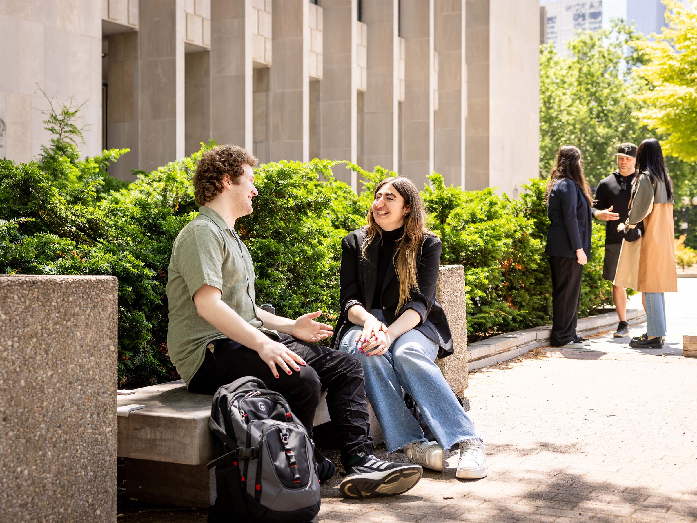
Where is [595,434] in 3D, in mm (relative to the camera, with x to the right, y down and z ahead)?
(1651, 1157, 5023)

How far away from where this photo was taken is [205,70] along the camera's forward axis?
647 inches

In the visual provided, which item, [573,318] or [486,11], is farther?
[486,11]

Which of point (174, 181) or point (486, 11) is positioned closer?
point (174, 181)

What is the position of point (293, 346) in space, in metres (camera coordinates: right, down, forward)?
(-0.30, 0.46, 4.06)

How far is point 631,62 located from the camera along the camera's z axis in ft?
164

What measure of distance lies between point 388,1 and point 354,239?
660 inches

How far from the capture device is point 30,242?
14.8 ft

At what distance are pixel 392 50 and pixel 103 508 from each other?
18.8m

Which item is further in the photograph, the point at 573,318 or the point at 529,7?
the point at 529,7

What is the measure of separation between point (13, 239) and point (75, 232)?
0.60 meters

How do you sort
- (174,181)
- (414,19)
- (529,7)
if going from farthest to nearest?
(529,7) → (414,19) → (174,181)

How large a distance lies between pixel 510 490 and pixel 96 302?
2.29 m

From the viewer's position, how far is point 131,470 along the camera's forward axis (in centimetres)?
398

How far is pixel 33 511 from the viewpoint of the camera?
2.80m

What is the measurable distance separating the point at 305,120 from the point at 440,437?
1418cm

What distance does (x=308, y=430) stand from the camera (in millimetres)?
3852

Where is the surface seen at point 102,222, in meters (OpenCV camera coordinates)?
(-1.76, -0.28, 5.38)

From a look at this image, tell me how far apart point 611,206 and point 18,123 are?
333 inches

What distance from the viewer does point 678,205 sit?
178 feet

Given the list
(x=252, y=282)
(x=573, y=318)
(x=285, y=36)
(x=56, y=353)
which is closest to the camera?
(x=56, y=353)

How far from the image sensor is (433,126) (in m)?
22.8

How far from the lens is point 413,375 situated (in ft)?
14.4
